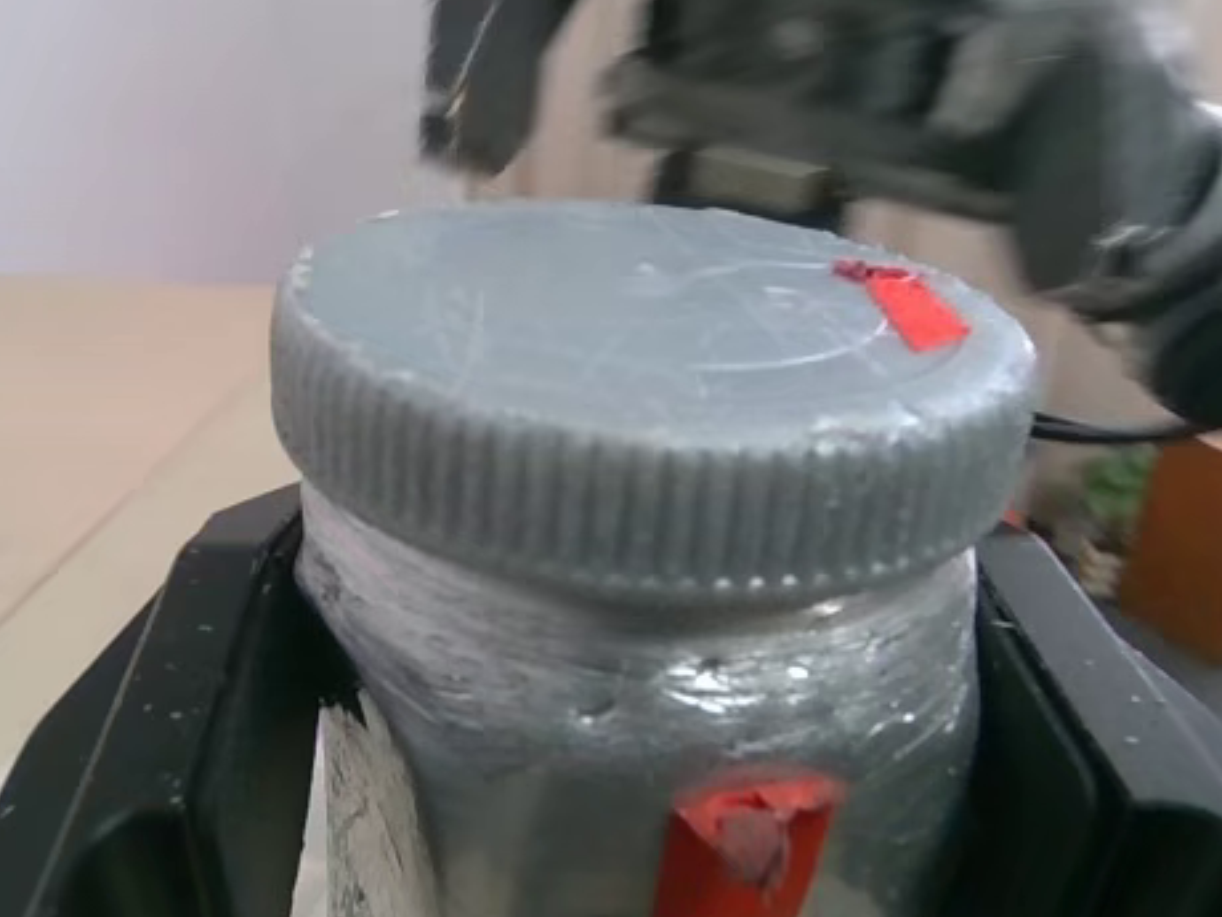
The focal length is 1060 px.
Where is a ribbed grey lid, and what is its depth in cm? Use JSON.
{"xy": [580, 394], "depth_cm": 5.8}
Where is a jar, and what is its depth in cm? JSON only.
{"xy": [652, 493], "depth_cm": 5.5}
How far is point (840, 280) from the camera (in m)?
0.076
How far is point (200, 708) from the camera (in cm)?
6.5
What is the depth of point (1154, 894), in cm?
6.1
